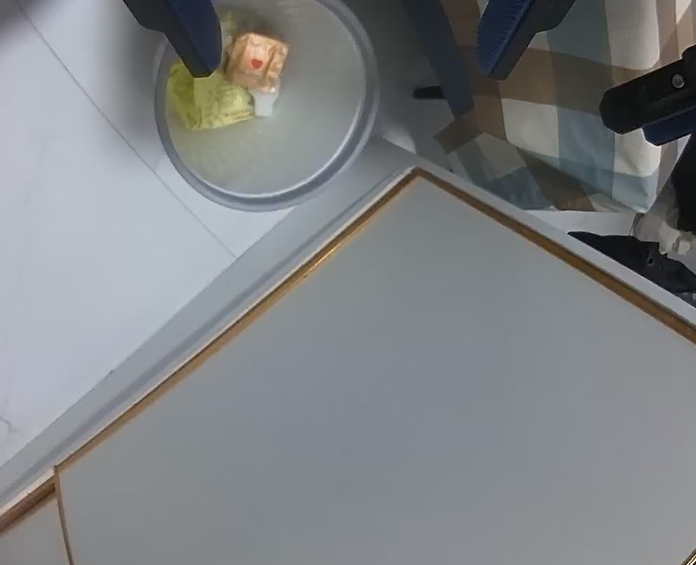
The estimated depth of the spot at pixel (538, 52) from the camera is 32.3 cm.
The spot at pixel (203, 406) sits 52.2 cm from the camera.
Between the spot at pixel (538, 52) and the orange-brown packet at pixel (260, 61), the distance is 31.6 cm.
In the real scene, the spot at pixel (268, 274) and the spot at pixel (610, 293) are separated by 43.6 cm, point to point.
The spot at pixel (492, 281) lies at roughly 44.5 cm from the camera.
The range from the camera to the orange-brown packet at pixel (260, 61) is 45.4 cm.
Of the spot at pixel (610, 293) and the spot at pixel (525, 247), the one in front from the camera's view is the spot at pixel (610, 293).
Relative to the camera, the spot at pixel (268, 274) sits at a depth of 60.5 cm.
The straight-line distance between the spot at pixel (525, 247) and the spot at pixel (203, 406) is 43.2 cm.
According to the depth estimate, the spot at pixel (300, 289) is 56.9 cm from the camera.
